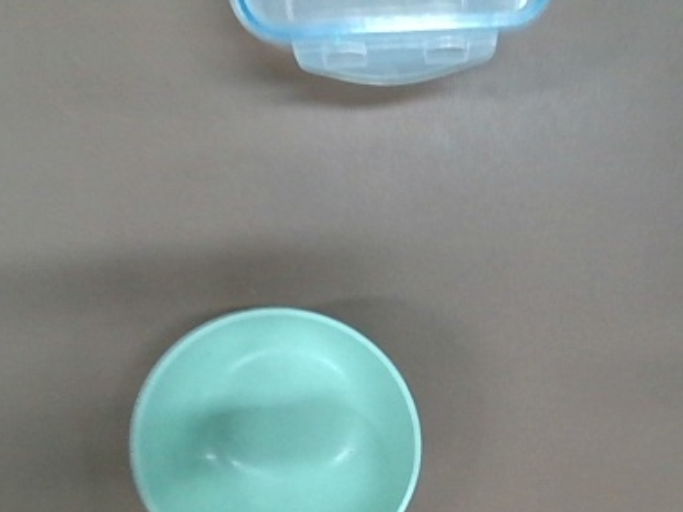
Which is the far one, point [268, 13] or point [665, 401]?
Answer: Point [665, 401]
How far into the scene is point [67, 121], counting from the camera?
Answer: 35.9 cm
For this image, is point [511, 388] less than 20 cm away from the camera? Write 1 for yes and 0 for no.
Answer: 0
